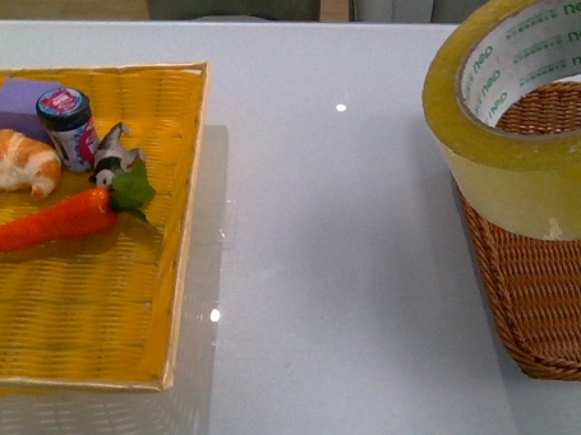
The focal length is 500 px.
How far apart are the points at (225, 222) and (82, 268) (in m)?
0.15
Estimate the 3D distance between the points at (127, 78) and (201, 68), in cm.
9.7
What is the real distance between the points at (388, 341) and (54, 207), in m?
0.35
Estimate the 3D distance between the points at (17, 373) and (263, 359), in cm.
20.4
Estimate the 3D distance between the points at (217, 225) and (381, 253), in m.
0.17
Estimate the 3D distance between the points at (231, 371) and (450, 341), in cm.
19.4
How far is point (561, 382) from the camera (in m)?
0.36
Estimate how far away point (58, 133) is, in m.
0.52
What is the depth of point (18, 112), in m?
0.54
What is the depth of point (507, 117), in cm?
58.4
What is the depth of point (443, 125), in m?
0.20
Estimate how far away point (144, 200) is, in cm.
50.8
